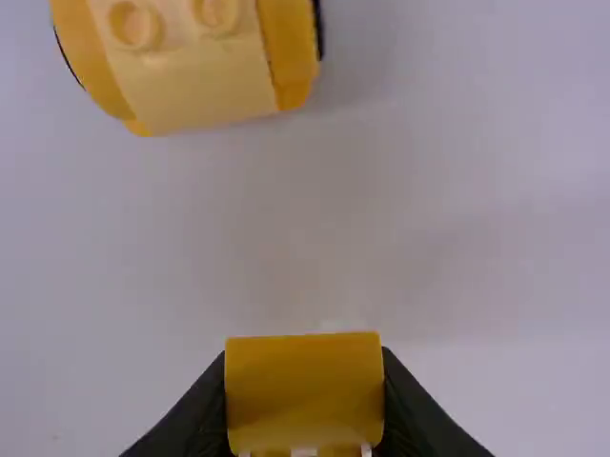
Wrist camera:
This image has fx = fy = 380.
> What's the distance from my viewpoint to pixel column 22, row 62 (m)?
That's 0.108 m.
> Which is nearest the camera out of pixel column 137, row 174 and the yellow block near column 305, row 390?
That would be the yellow block near column 305, row 390.
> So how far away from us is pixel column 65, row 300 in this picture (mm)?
Roughly 143 mm from the viewpoint.
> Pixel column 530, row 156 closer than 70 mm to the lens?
no
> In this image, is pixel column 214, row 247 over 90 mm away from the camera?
yes
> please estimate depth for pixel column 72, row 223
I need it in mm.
130 mm, roughly.
